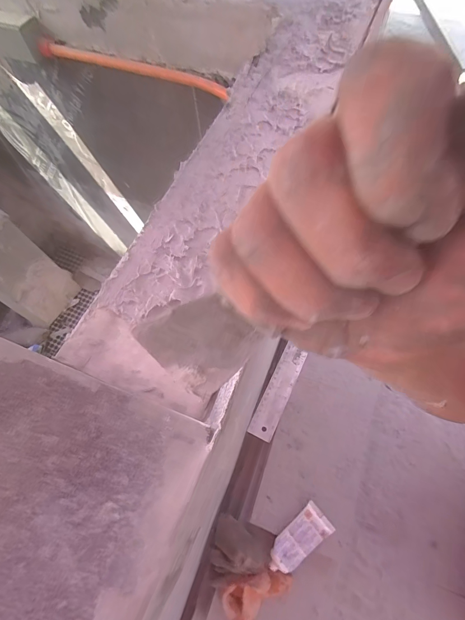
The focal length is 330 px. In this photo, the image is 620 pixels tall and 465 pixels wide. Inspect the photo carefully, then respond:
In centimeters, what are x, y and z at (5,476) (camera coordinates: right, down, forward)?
(-14.2, 10.4, 20.5)

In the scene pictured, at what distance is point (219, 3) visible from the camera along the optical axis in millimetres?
562

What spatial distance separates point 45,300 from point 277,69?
140.4 centimetres

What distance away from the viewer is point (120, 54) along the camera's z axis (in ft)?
2.349

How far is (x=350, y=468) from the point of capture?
1.641 ft

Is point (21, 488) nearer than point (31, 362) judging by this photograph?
Yes

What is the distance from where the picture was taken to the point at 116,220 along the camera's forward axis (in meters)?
1.347

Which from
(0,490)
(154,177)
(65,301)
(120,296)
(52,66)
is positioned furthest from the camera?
(65,301)

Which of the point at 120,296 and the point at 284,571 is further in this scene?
the point at 284,571

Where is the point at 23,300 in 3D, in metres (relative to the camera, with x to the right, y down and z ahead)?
(-0.896, -0.042, 1.405)

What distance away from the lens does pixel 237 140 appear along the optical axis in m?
0.384

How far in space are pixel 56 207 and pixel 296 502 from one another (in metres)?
1.522

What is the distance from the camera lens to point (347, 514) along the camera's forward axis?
1.549ft

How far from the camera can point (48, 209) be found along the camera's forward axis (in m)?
1.497

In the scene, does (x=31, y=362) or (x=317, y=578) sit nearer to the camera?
(x=31, y=362)

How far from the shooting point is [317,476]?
1.629 ft

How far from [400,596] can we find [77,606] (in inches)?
21.12

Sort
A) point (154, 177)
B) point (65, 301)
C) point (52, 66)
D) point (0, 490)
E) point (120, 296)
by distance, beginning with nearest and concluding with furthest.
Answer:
point (0, 490)
point (120, 296)
point (52, 66)
point (154, 177)
point (65, 301)

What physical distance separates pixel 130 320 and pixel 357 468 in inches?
16.74

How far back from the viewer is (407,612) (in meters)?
0.483

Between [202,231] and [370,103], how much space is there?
0.252m

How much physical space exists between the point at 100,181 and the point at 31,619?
122.8 cm

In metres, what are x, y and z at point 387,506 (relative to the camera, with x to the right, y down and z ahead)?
(0.257, 0.325, 0.544)
